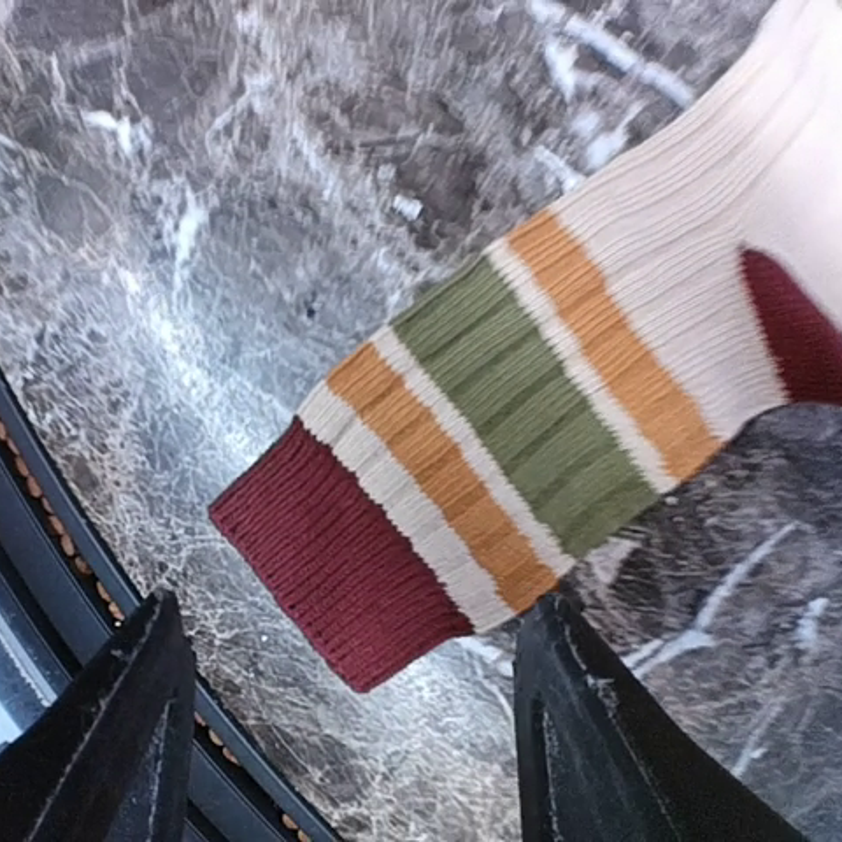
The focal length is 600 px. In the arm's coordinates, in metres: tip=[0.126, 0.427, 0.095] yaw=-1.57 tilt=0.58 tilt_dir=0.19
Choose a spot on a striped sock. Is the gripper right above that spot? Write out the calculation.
Striped sock: at (676, 299)
Going straight down, the gripper lands at: (391, 523)
Error right in the picture ≈ 0.077 m
Error up in the picture ≈ 0.061 m
Picture right, in the arm's axes = (cos(yaw), sin(yaw)) = (cos(-1.57), sin(-1.57)) = (0.001, -1.000)
Picture up, in the arm's axes = (-sin(yaw), cos(yaw)) = (1.000, 0.001)
Move = error right × picture right + error up × picture up = 0.077 × (0.001, -1.000) + 0.061 × (1.000, 0.001) = (0.061, -0.077) m
Goal = tip + move = (0.126, 0.427) + (0.061, -0.077) = (0.187, 0.350) m
Length of the move = √(0.061² + (-0.077)²) = 0.098 m
Lined up (within 0.02 m)? 0.098 ≥ 0.02, so no
